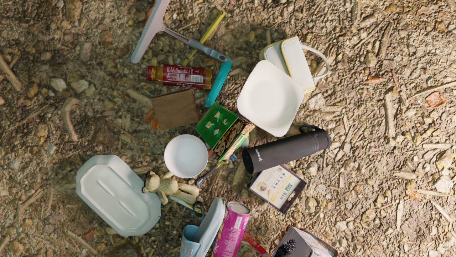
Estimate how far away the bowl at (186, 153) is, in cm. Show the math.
Opposite edges: (163, 156), (208, 156)
True span across the line of sight ~ 12.4 cm
Apparent span = 208 - 163 = 45 px
Focal length ~ 330 px
Distance from the camera = focal length * true span / apparent span = 330 * 12.4 / 45 = 90.9 cm
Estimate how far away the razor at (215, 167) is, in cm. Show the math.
Opposite edges: (194, 183), (235, 154)
True span across the line of sight ~ 14.4 cm
Apparent span = sqrt((235 - 194)**2 + (183 - 154)**2) = 50 px
Distance from the camera = focal length * true span / apparent span = 330 * 14.4 / 50 = 95.0 cm
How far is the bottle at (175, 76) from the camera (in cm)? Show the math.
Opposite edges: (146, 72), (211, 79)
True span across the line of sight ~ 17.9 cm
Apparent span = sqrt((211 - 146)**2 + (79 - 72)**2) = 65 px
Distance from the camera = focal length * true span / apparent span = 330 * 17.9 / 65 = 90.9 cm
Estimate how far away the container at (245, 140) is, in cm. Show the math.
Opposite edges: (206, 146), (246, 119)
True span across the line of sight ~ 13.1 cm
Apparent span = sqrt((246 - 206)**2 + (146 - 119)**2) = 48 px
Distance from the camera = focal length * true span / apparent span = 330 * 13.1 / 48 = 90.1 cm
